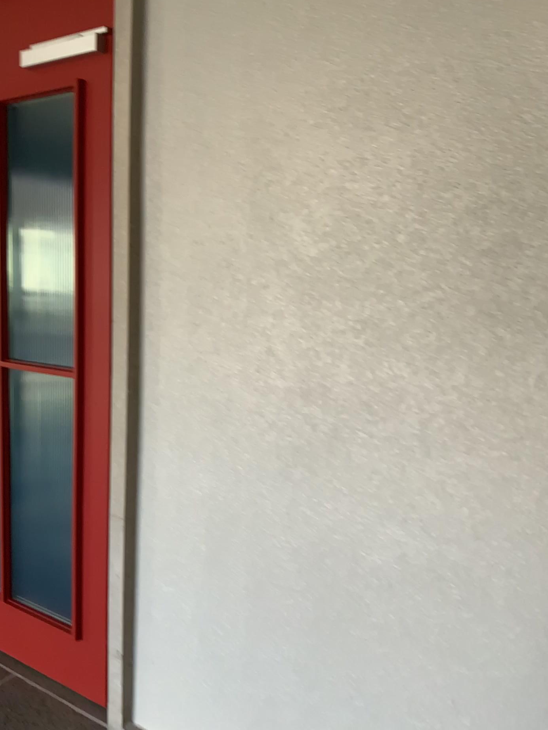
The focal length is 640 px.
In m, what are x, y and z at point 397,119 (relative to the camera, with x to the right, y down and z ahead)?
(0.26, -0.52, 1.36)

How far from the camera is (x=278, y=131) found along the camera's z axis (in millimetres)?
1513

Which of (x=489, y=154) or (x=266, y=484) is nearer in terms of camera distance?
(x=489, y=154)

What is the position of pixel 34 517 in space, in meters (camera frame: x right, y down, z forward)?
(-0.93, 0.59, 2.47)

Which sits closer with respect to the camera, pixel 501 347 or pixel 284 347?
pixel 501 347

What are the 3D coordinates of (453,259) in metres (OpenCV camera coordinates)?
(0.37, -0.22, 1.32)

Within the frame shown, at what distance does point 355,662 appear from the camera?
1.52 m

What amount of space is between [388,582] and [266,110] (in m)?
1.14

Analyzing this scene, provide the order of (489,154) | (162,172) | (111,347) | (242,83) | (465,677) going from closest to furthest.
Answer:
1. (489,154)
2. (465,677)
3. (242,83)
4. (162,172)
5. (111,347)

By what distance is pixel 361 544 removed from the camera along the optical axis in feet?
4.88

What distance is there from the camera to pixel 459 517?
1.36m

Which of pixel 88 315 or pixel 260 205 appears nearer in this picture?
pixel 260 205

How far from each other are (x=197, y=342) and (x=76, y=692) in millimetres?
1342

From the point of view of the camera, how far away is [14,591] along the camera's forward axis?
2.57 metres

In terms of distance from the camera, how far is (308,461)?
5.09ft

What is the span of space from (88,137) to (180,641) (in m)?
1.51

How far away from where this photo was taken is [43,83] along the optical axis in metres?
2.00

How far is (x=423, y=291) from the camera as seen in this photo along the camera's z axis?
1.36 metres

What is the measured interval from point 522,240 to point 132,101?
109cm

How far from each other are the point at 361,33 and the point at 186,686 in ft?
5.76

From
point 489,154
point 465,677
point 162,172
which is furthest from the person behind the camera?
point 162,172

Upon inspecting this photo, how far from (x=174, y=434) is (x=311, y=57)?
1.02m

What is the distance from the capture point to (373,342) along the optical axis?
4.70ft
